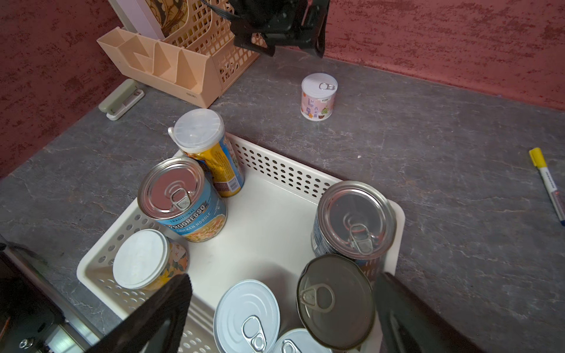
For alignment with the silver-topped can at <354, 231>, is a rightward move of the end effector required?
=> yes
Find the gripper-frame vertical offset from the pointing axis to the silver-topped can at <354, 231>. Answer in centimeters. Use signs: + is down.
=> 6.3
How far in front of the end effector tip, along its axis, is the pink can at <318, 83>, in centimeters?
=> 39.4
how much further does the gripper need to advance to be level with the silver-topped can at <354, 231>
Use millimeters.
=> 107
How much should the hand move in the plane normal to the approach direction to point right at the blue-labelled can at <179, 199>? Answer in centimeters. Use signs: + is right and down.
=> -12.7, 5.2
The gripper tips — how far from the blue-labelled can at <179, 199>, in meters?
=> 0.201
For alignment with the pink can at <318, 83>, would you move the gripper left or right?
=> right
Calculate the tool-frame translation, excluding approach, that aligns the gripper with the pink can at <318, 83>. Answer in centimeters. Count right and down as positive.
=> 8.1, -5.8
